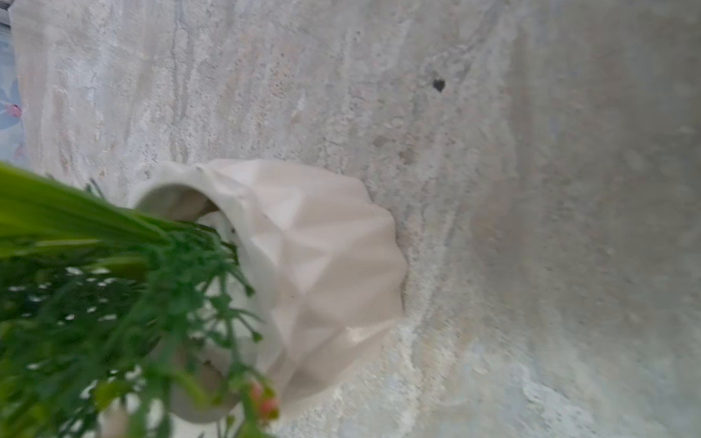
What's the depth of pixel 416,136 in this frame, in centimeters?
13.1 cm
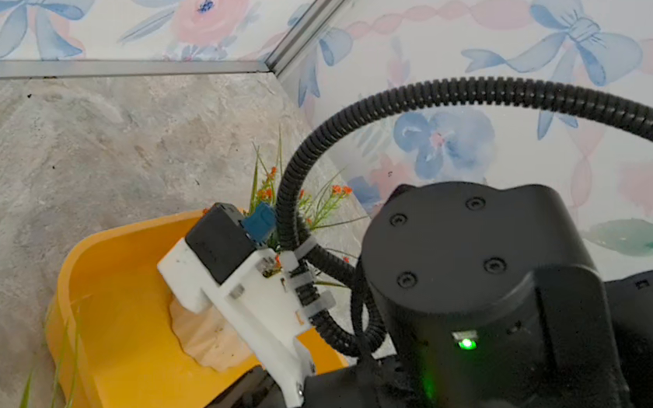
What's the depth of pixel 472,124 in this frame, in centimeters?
83.6 cm
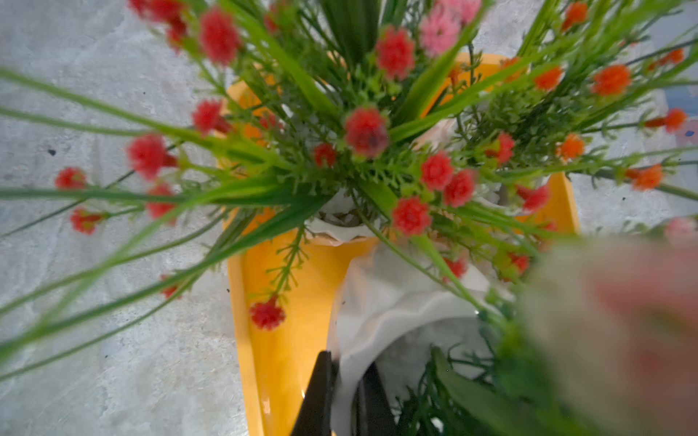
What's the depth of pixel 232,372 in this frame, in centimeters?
19.0 cm
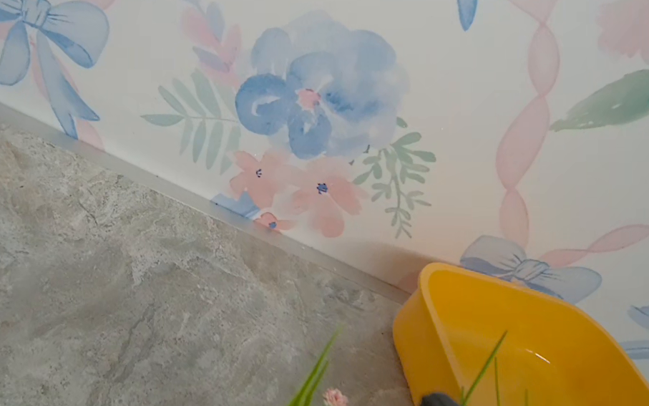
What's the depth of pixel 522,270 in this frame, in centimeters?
60.6 cm
